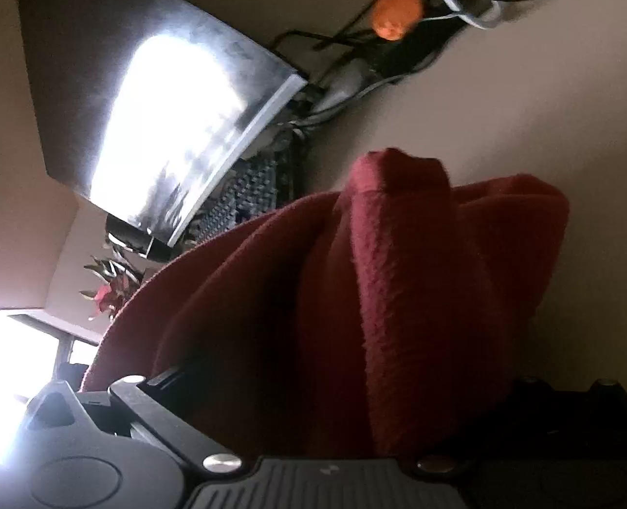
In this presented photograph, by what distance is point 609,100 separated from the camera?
13.1 centimetres

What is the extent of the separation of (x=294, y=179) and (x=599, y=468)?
0.420m

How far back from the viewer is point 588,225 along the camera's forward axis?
0.132 m

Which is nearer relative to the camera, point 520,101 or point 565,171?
point 565,171

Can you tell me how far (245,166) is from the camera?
21.15 inches

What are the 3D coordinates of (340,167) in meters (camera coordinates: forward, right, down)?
(0.378, 0.027, -0.092)

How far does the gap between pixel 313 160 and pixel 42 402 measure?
0.417m

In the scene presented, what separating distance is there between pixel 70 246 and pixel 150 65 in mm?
1149

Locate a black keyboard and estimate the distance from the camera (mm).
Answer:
[248, 196], 512 mm

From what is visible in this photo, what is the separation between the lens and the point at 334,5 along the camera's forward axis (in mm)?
338

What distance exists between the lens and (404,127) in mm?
298

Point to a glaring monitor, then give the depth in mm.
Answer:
(170, 137), 479 mm

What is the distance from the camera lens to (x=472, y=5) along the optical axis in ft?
0.825

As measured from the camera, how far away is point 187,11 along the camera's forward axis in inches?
10.56

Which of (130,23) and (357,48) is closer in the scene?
(130,23)

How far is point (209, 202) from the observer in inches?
27.43

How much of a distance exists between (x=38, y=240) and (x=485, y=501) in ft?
4.467

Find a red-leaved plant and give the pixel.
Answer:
(111, 288)

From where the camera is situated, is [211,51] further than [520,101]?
Yes

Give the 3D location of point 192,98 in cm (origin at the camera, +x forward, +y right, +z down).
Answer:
(39.0, -14.4, -18.5)
